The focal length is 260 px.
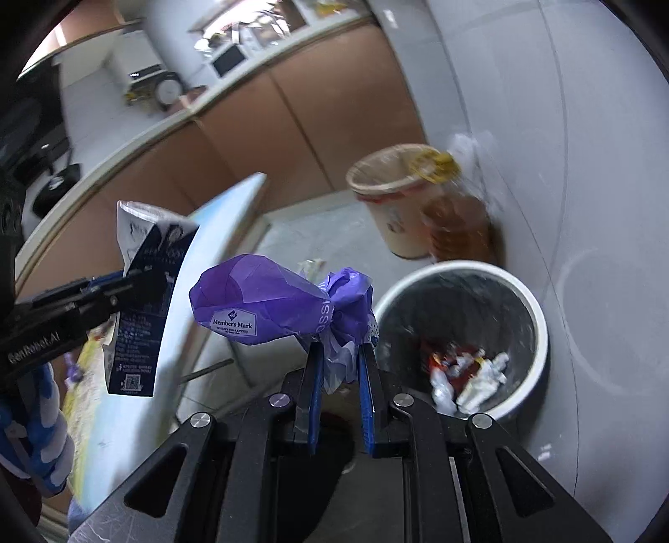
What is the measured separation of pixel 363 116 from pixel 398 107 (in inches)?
5.39

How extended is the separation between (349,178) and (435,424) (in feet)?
2.352

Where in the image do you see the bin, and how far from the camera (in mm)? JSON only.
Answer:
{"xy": [535, 318], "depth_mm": 259}

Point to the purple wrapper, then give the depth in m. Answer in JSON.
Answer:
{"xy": [268, 305], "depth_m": 0.100}

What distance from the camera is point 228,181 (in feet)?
3.618

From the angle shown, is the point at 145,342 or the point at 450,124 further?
the point at 450,124

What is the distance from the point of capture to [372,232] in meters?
0.956

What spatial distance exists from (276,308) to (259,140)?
111.5cm

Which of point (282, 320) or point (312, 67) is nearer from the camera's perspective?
point (282, 320)

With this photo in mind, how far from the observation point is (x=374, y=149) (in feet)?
2.989

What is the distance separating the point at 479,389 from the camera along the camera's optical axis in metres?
0.377

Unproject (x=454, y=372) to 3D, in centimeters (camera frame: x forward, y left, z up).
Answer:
(42.0, -20.8, -16.0)

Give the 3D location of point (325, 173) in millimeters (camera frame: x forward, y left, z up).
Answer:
(1043, 66, 482)

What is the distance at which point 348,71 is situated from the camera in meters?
0.676

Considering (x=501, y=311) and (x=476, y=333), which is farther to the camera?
(x=476, y=333)

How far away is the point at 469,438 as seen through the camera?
0.061 meters

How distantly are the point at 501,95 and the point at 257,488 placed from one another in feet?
1.472

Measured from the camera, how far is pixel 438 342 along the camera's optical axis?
447 mm

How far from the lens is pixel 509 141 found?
295 mm

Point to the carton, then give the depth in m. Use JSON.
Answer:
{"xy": [141, 338], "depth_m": 0.127}
